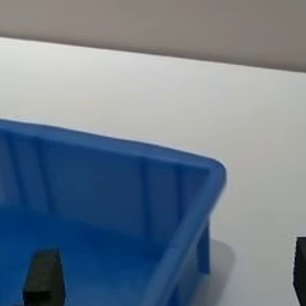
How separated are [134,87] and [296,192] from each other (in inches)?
8.22

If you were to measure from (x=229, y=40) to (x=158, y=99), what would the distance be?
110 millimetres

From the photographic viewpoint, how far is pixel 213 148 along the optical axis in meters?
0.46

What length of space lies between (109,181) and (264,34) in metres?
0.28

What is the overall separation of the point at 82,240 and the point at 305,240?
23.2cm

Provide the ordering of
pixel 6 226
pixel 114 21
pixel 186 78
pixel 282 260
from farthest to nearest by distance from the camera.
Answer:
pixel 114 21 → pixel 186 78 → pixel 6 226 → pixel 282 260

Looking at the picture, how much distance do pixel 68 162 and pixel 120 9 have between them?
0.954 feet

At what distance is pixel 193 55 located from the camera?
600 millimetres

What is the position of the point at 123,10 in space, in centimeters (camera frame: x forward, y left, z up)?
(60.1, 3.2, 15.7)

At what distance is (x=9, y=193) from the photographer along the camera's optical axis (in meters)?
0.40

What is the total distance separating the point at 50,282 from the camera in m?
0.15

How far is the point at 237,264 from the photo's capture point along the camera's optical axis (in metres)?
0.36

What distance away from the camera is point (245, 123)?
487 mm

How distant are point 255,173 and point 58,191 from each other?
15.3 centimetres

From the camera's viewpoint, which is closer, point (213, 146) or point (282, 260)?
point (282, 260)

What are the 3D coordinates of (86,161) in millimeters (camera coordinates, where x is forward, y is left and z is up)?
(355, 42, -5)

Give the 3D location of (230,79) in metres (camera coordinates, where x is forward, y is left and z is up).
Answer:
(0.552, -0.078, 0.074)

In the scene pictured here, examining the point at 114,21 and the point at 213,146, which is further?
the point at 114,21

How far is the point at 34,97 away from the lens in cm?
54.5

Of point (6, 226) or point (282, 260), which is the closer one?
point (282, 260)

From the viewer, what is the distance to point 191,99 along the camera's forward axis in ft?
1.73

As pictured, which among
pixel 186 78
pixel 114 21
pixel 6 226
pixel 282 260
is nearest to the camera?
pixel 282 260

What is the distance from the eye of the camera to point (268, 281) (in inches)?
13.63
